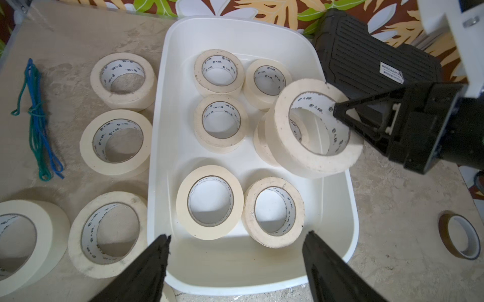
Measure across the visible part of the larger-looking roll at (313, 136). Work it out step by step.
Actual size ≈ 11.2 cm
Opposite edges: (293, 82), (327, 175)
Size in pixels = sqrt((327 - 293)^2 + (175 - 82)^2) = 99 px
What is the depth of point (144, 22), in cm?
43.3
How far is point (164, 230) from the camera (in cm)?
24.5
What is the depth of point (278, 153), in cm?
20.2
